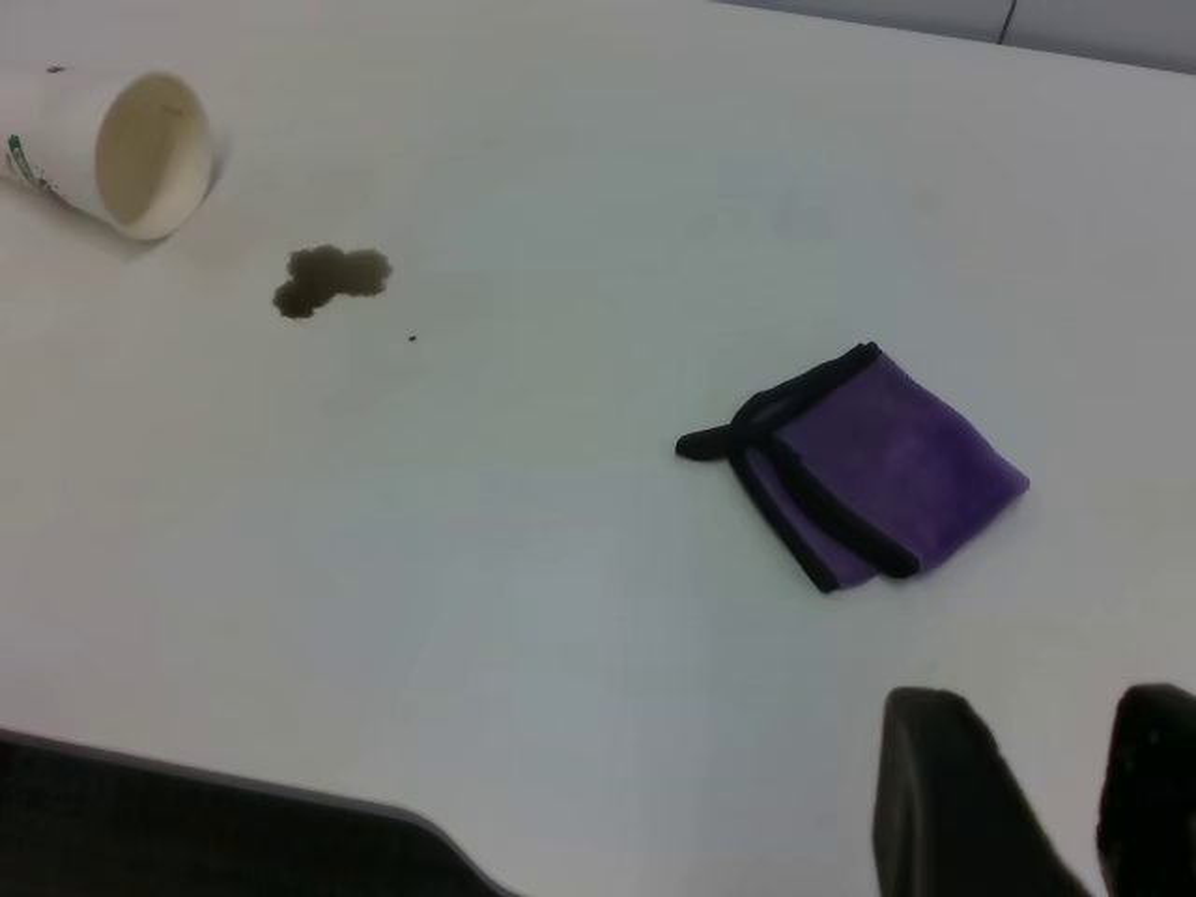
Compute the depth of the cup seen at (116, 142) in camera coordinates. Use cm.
Around 60.5 cm

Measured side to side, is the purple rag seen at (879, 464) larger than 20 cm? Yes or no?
No

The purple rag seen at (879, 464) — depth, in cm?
Around 54.9 cm

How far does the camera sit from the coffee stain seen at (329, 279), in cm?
Around 62.0 cm

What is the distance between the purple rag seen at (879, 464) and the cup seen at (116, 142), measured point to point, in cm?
Around 42.7 cm

